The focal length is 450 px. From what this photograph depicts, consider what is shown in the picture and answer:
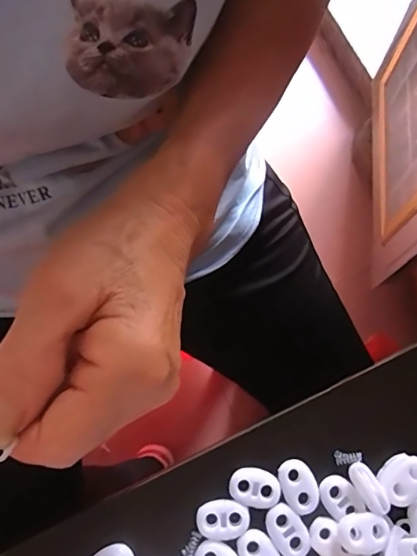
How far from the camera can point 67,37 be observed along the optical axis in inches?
7.54

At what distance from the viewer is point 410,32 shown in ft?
2.706

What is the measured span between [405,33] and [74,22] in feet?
2.858

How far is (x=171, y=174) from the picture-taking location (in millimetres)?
202

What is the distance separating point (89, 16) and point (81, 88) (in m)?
0.030

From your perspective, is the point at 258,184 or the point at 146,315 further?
the point at 258,184

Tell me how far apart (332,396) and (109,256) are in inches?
14.49

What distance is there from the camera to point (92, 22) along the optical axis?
0.189m

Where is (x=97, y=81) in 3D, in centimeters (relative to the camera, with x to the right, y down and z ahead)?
(-5.0, -9.0, 20.7)

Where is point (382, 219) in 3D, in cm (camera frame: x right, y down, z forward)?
(33.8, -11.3, 85.6)

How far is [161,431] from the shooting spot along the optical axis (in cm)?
91.3

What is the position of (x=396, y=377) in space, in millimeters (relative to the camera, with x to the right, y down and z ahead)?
(179, 95, 421)

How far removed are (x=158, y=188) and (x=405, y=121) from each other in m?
0.783

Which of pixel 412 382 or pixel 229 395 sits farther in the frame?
pixel 229 395

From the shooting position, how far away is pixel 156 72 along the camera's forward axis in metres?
0.214

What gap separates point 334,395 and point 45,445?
0.371 metres

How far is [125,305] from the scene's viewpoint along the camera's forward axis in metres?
0.165

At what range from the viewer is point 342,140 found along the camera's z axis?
1199mm

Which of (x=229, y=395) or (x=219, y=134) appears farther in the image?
(x=229, y=395)

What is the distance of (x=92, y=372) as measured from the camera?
6.18 inches

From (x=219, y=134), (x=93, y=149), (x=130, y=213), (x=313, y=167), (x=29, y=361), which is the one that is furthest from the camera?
(x=313, y=167)

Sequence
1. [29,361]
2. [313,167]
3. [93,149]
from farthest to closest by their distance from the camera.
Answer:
[313,167], [93,149], [29,361]

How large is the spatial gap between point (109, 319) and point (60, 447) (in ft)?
0.154
